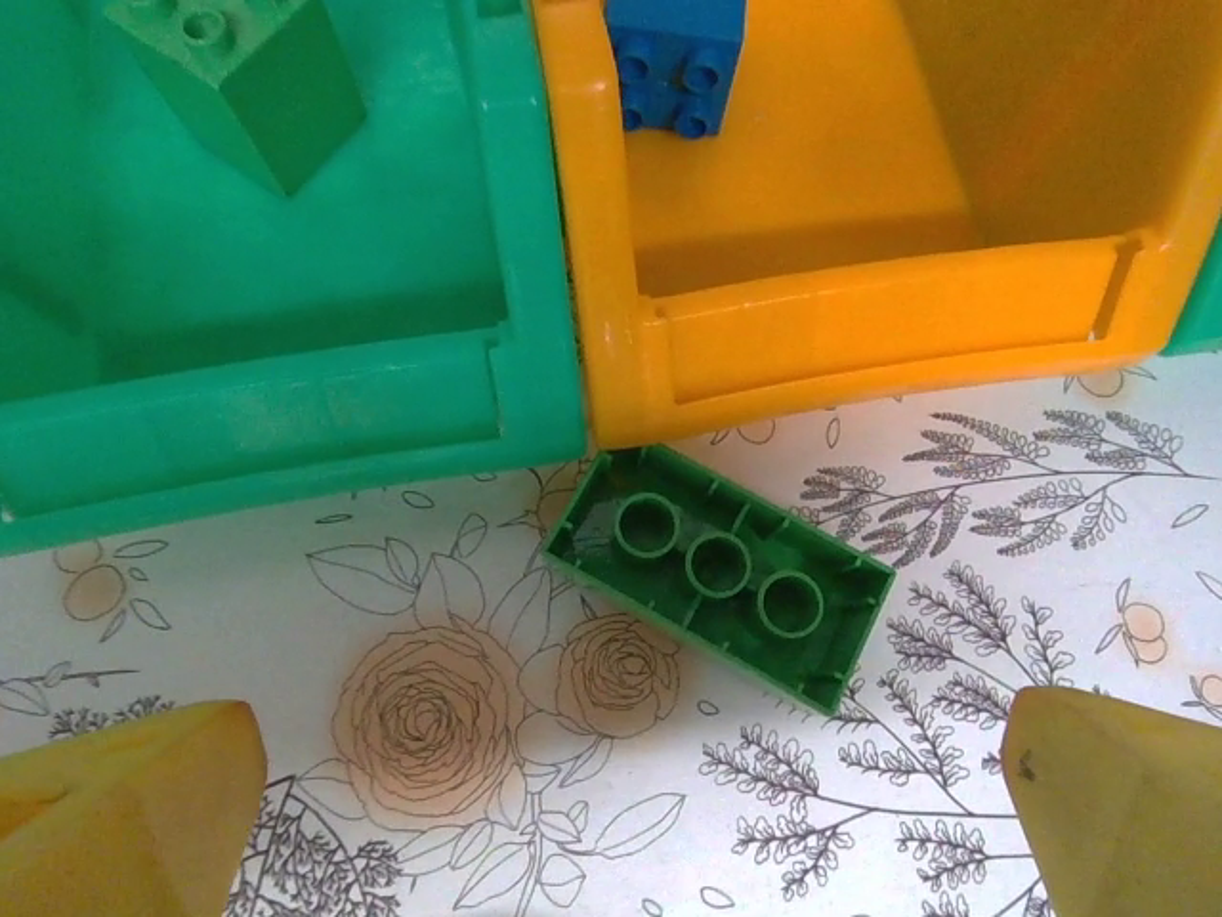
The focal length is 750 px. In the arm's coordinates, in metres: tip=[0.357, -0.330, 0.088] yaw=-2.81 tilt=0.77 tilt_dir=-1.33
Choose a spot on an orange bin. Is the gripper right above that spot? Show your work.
Orange bin: pixel (860, 325)
Where the gripper would land: (602, 719)
Offset right in the picture ≈ 0.047 m
Offset up in the picture ≈ 0.071 m
Picture right, in the arm's axes = (cos(yaw), sin(yaw)) = (cos(-2.81), sin(-2.81)) = (-0.946, -0.326)
Picture up, in the arm's axes = (-sin(yaw), cos(yaw)) = (0.326, -0.946)
Move = offset right × picture right + offset up × picture up = 0.047 × (-0.946, -0.326) + 0.071 × (0.326, -0.946) = (-0.021, -0.082) m
New position = tip + move = (0.357, -0.330) + (-0.021, -0.082) = (0.336, -0.412) m
Distance to move = √((-0.021)² + (-0.082)²) = 0.085 m
Lined up (within 0.02 m)? 0.085 ≥ 0.02, so no
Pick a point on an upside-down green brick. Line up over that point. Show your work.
Upside-down green brick: pixel (720, 574)
Where the gripper would land: (602, 719)
Offset right in the picture ≈ 0.023 m
Offset up in the picture ≈ 0.028 m
Picture right, in the arm's axes = (cos(yaw), sin(yaw)) = (cos(-2.81), sin(-2.81)) = (-0.946, -0.326)
Picture up, in the arm's axes = (-sin(yaw), cos(yaw)) = (0.326, -0.946)
Move = offset right × picture right + offset up × picture up = 0.023 × (-0.946, -0.326) + 0.028 × (0.326, -0.946) = (-0.013, -0.034) m
New position = tip + move = (0.357, -0.330) + (-0.013, -0.034) = (0.344, -0.364) m
Distance to move = √((-0.013)² + (-0.034)²) = 0.036 m
Lined up to begin with (within 0.02 m)? 0.036 ≥ 0.02, so no
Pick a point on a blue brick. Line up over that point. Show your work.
Blue brick: pixel (678, 67)
Where the gripper would land: (602, 719)
Offset right in the picture ≈ 0.017 m
Offset up in the picture ≈ 0.143 m
Picture right, in the arm's axes = (cos(yaw), sin(yaw)) = (cos(-2.81), sin(-2.81)) = (-0.946, -0.326)
Picture up, in the arm's axes = (-sin(yaw), cos(yaw)) = (0.326, -0.946)
Move = offset right × picture right + offset up × picture up = 0.017 × (-0.946, -0.326) + 0.143 × (0.326, -0.946) = (0.031, -0.141) m
New position = tip + move = (0.357, -0.330) + (0.031, -0.141) = (0.388, -0.471) m
Distance to move = √(0.031² + (-0.141)²) = 0.144 m
Lined up to begin with (within 0.02 m)? 0.144 ≥ 0.02, so no
